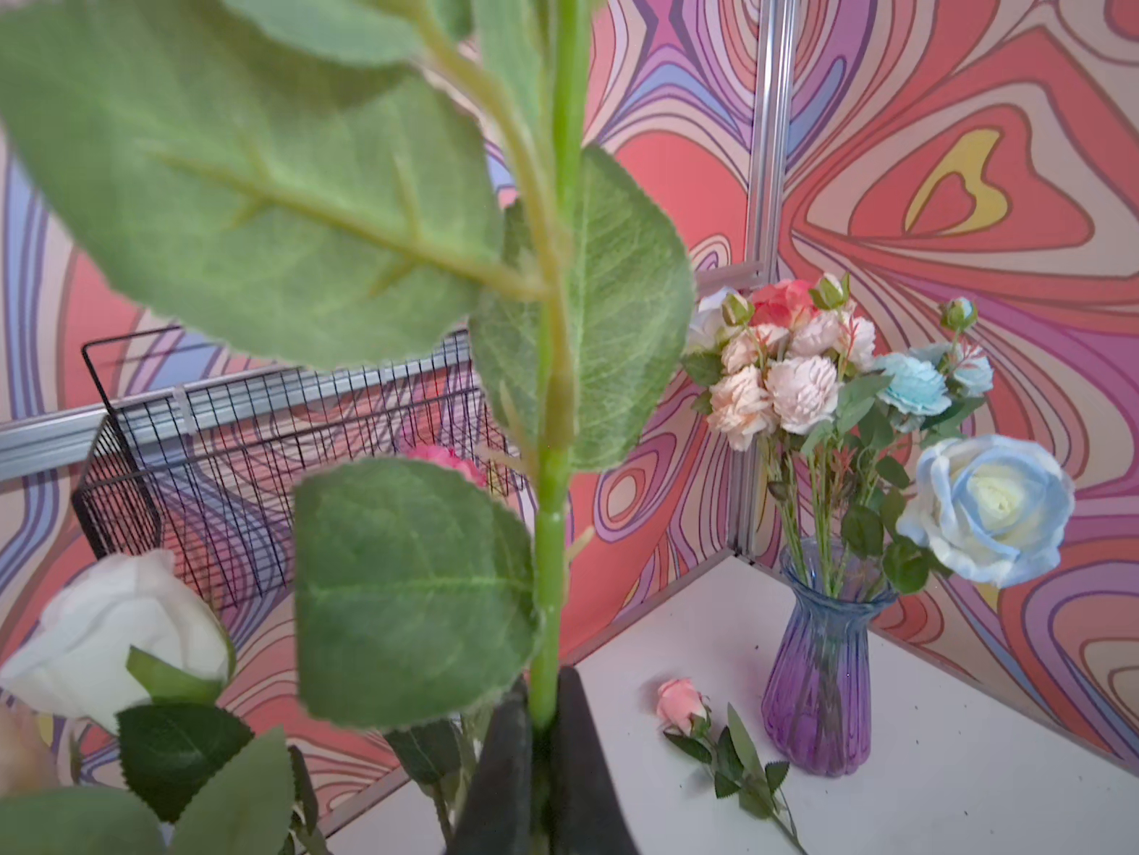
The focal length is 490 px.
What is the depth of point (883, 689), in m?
0.597
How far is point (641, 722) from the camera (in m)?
0.592
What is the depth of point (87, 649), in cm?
14.5
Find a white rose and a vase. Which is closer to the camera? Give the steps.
White rose: at (804, 381), depth: about 43.5 cm
Vase: at (818, 683), depth: about 49.5 cm
Comparison: 43.5 < 49.5
Answer: white rose
